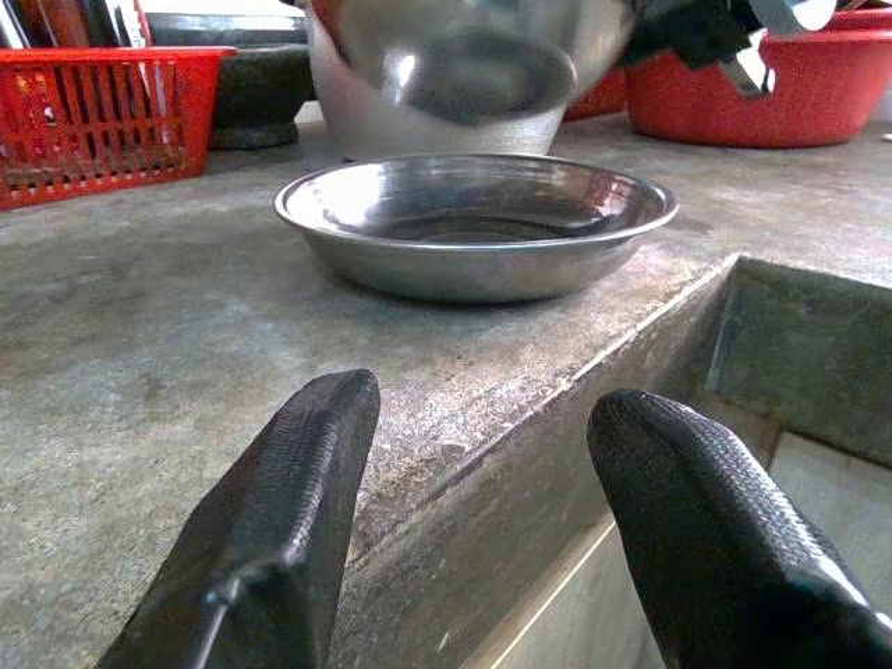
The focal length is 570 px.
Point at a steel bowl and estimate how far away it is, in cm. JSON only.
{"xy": [450, 226], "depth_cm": 29.1}
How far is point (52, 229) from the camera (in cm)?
30.2
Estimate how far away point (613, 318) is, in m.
0.20
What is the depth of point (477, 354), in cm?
17.8
